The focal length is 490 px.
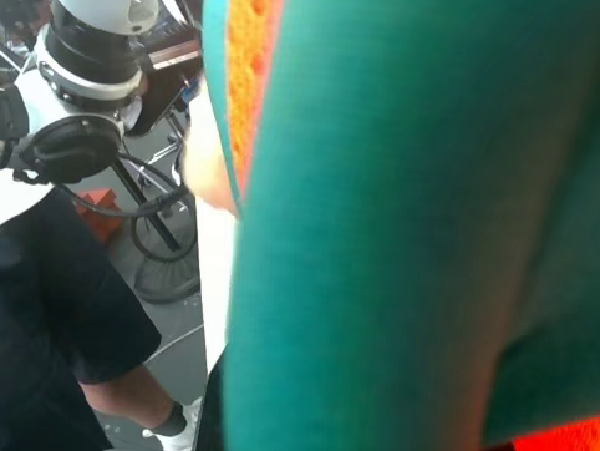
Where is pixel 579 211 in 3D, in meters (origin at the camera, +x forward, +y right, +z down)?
(0.063, 0.036, -0.002)

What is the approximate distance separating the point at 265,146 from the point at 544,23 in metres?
0.03

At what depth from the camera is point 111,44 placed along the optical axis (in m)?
0.28

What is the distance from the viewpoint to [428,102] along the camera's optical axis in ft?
0.18

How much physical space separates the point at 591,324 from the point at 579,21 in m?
0.04

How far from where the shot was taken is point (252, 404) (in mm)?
62

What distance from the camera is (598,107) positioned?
59mm

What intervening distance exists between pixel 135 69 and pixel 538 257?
0.28 m

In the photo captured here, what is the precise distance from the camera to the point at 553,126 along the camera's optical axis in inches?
2.27

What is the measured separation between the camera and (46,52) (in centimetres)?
28.5

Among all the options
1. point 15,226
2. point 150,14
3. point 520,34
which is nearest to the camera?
point 520,34

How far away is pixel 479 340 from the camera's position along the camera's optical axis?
6.3 cm

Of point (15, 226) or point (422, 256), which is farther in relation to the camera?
point (15, 226)

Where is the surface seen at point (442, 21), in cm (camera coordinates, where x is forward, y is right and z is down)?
(5.3, 1.5, -2.2)

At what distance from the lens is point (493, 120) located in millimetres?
56

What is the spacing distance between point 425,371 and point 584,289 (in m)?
0.03

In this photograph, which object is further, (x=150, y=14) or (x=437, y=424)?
(x=150, y=14)

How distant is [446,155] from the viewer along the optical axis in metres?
0.06

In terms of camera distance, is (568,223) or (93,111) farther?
(93,111)

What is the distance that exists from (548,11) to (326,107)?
2.6cm

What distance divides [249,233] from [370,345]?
0.02 metres

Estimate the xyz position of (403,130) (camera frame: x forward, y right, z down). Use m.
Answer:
(0.056, 0.012, -0.011)

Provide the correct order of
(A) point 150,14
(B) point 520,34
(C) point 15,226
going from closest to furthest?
(B) point 520,34, (A) point 150,14, (C) point 15,226
